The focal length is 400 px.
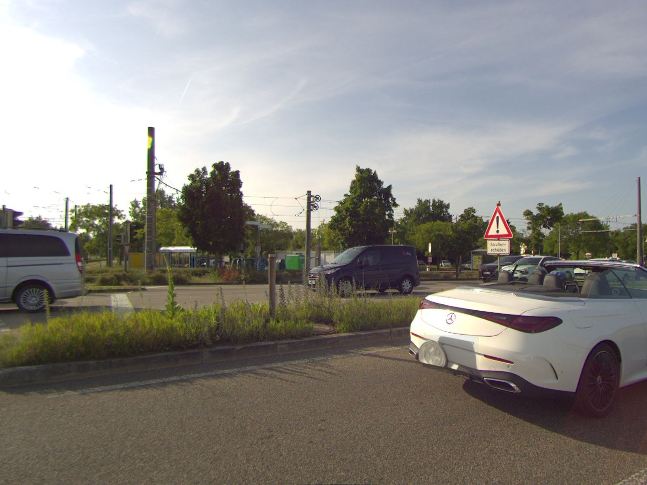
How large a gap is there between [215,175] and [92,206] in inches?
1436

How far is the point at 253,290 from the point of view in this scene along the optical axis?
15.9 m

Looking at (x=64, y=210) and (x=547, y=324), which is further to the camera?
(x=64, y=210)

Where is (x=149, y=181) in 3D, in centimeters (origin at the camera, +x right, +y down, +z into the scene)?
(-1229, -417, 2888)

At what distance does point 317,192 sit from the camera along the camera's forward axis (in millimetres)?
33316

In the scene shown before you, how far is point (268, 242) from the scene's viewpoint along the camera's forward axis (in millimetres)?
65674

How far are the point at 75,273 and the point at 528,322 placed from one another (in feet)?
33.6

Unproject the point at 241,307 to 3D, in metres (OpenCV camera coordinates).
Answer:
(-1.32, 1.01, 6.48)

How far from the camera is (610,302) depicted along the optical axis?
3833 mm

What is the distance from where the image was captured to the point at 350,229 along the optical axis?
27109 mm

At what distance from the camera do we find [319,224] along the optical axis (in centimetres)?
7752

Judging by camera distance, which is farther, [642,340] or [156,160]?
[156,160]

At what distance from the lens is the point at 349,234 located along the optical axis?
89.0ft

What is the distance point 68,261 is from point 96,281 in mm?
741

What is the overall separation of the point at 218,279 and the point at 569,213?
64.7 m

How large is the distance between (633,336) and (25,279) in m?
11.4

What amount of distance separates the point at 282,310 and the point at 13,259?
7.05m

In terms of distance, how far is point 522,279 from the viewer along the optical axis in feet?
16.0

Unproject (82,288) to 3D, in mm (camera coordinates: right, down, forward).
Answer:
(-5870, 1090, 10023)

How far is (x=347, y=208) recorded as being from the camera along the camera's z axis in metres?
25.8

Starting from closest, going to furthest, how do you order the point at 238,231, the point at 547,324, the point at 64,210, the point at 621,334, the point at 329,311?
the point at 547,324
the point at 621,334
the point at 329,311
the point at 238,231
the point at 64,210

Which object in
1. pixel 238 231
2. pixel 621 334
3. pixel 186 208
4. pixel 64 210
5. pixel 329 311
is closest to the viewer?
pixel 621 334
